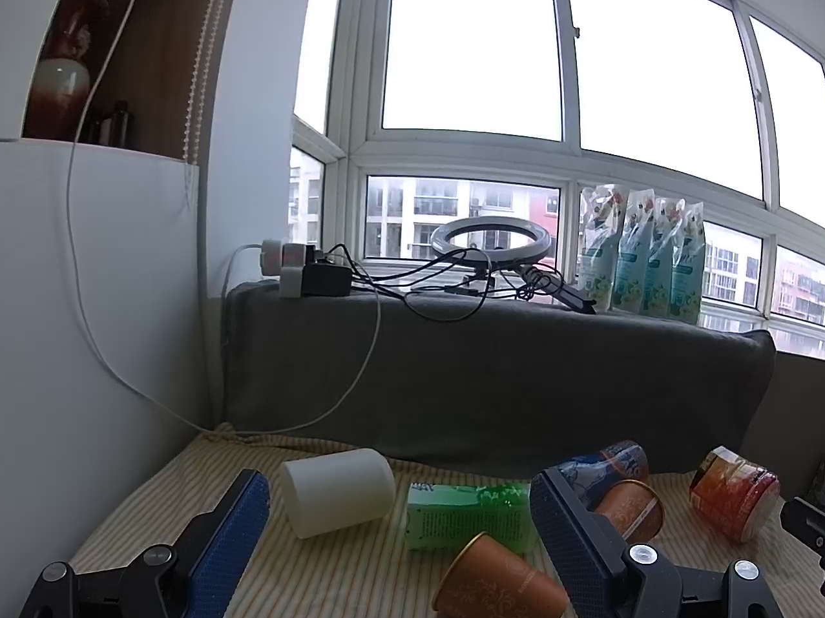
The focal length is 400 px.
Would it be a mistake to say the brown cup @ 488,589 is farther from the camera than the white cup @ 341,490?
Yes.
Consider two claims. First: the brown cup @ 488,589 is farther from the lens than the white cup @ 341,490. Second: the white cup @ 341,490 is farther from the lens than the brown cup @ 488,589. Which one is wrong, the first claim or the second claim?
The first claim.
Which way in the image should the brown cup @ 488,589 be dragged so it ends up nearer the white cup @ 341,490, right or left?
Left.
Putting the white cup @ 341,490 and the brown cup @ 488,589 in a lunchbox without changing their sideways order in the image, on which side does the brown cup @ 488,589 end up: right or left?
Right.
